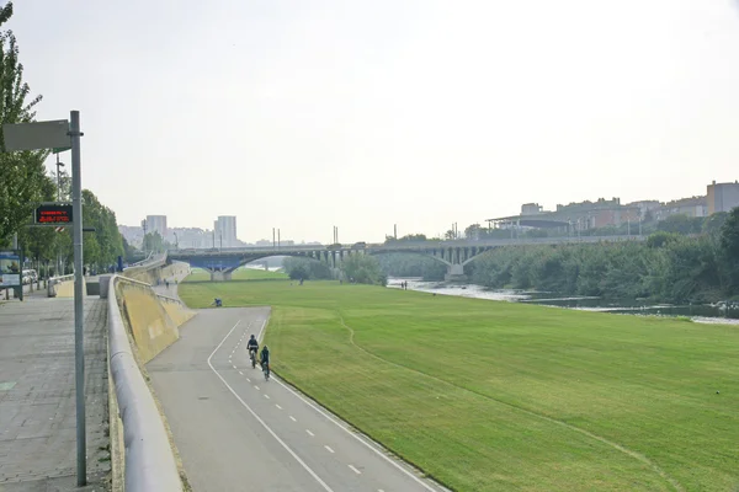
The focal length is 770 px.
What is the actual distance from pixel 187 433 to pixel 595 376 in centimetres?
2034

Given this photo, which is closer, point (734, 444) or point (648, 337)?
point (734, 444)

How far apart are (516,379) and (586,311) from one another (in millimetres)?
44067

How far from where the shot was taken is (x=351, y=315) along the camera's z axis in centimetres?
7950

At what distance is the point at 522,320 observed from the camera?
69062 mm

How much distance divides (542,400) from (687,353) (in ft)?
58.1

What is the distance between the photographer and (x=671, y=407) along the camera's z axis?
2986cm

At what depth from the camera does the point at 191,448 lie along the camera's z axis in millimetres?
24609

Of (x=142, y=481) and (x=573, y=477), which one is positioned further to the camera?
(x=573, y=477)

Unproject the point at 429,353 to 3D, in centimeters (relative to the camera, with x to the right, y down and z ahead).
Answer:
(367, 663, 4731)

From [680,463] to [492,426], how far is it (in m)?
6.79

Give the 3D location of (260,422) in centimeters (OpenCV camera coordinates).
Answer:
(-402, 652, 2836)

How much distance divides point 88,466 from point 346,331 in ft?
169

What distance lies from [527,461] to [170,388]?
19.2 meters

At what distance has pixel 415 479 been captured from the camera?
21.4 m

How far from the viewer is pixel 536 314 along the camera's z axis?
248 ft

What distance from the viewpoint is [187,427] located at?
2759cm

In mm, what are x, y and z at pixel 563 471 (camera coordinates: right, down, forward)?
(5426, 6322, 21516)

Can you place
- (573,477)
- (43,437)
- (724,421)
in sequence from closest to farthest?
(43,437) → (573,477) → (724,421)

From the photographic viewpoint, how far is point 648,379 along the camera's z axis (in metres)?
36.4

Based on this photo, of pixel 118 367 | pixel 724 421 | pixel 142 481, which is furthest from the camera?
pixel 724 421

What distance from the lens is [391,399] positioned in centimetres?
3269

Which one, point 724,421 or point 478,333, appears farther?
point 478,333
